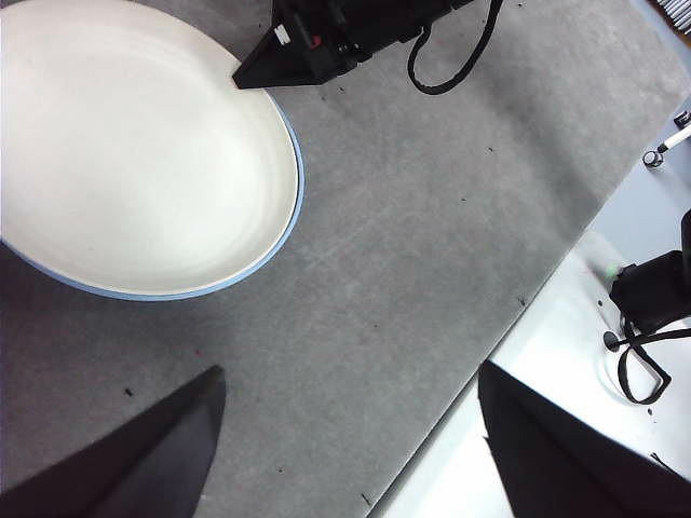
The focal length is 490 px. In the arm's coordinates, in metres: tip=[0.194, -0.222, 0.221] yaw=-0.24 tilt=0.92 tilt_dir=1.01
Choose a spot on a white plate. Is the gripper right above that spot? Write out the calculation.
White plate: pixel (141, 151)
Going straight down, the gripper lands at: (224, 464)
Offset right in the picture ≈ -0.078 m
Offset up in the picture ≈ 0.173 m
Picture right, in the arm's axes = (cos(yaw), sin(yaw)) = (cos(-0.24), sin(-0.24)) = (0.971, -0.238)
Picture up, in the arm's axes = (-sin(yaw), cos(yaw)) = (0.238, 0.971)
Move = offset right × picture right + offset up × picture up = -0.078 × (0.971, -0.238) + 0.173 × (0.238, 0.971) = (-0.035, 0.187) m
New position = tip + move = (0.194, -0.222) + (-0.035, 0.187) = (0.159, -0.035) m
Length of the move = √((-0.035)² + 0.187²) = 0.190 m
Lined up (within 0.02 m)? 0.190 ≥ 0.02, so no
